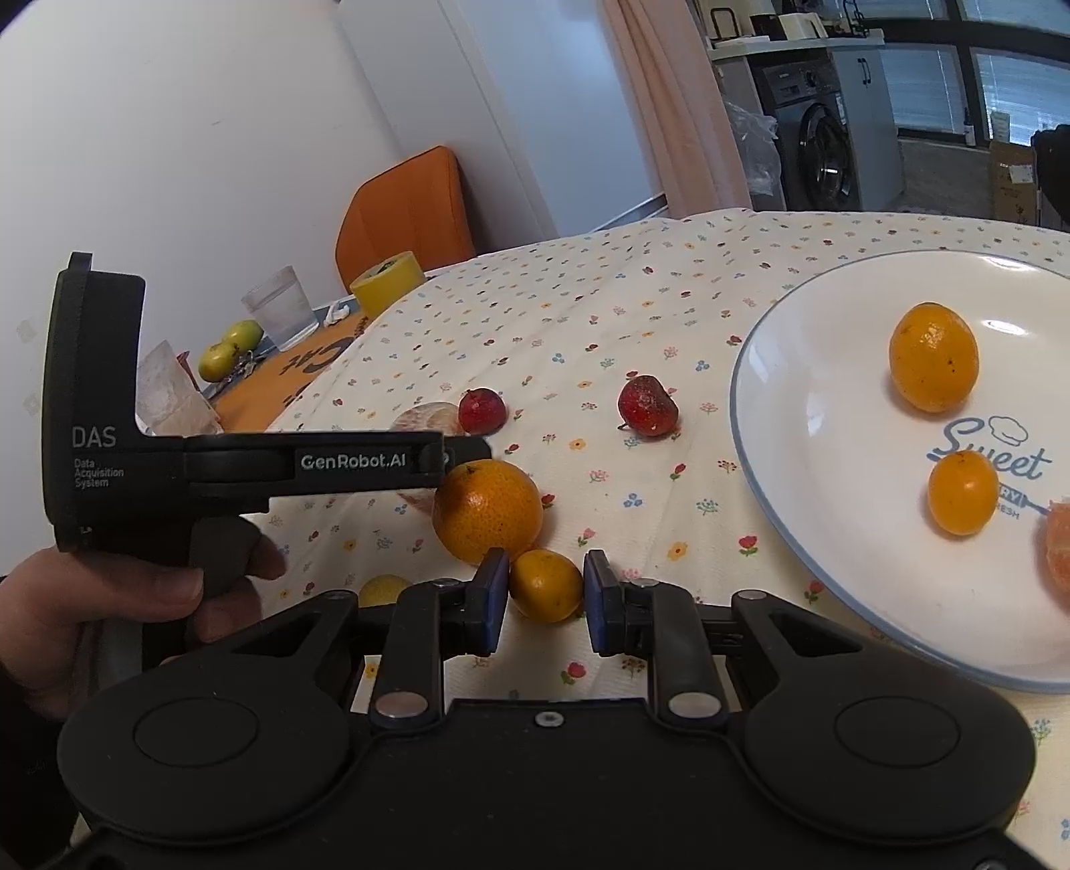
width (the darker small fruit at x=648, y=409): 2.1 cm
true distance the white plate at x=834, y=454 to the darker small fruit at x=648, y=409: 7.8 cm
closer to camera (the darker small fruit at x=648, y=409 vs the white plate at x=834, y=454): The white plate
